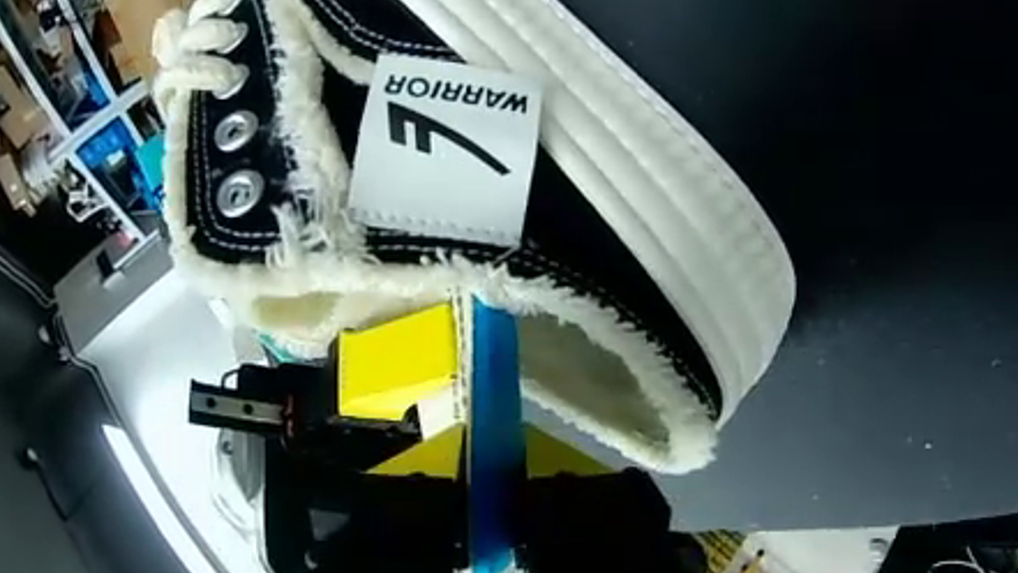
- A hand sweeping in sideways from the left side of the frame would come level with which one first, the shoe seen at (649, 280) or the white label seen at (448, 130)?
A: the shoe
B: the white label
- B
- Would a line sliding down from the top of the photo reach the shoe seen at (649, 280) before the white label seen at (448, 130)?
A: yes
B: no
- B
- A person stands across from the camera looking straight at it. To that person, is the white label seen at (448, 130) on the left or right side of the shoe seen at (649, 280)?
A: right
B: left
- A
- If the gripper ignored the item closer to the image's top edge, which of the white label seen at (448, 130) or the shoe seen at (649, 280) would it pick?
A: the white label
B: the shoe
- B
